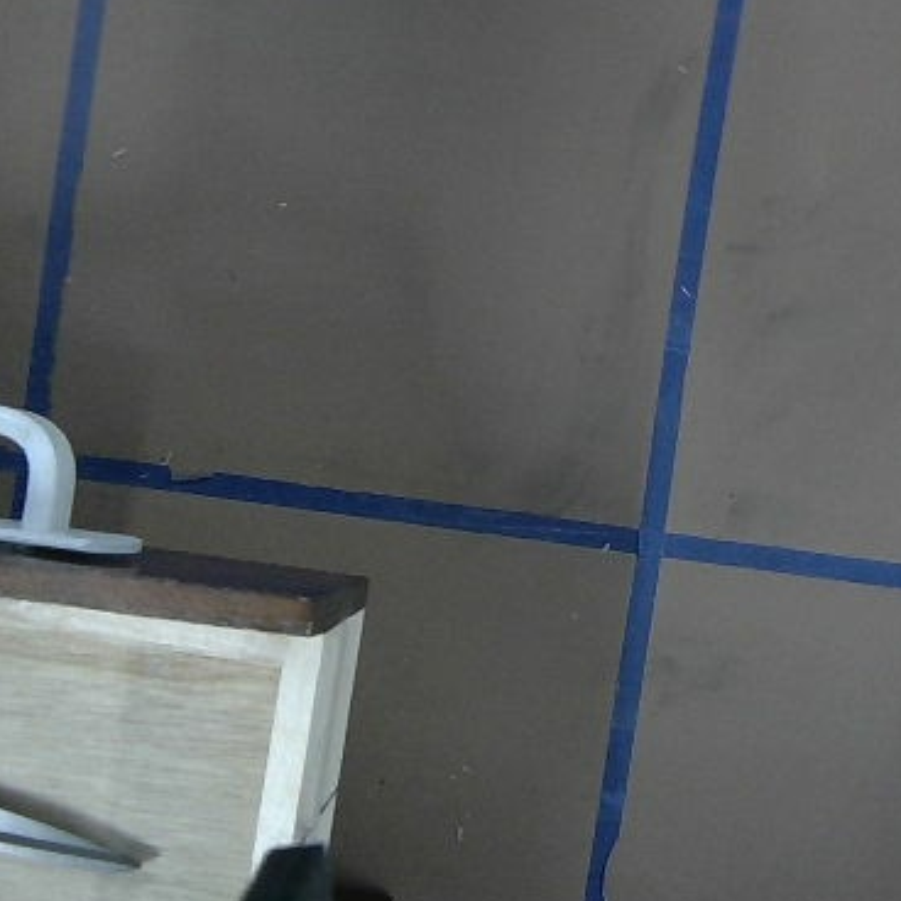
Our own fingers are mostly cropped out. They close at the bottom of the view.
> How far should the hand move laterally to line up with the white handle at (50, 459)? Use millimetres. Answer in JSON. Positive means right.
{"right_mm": -150}
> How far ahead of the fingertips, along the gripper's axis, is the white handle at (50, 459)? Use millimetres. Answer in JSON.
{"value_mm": 133}
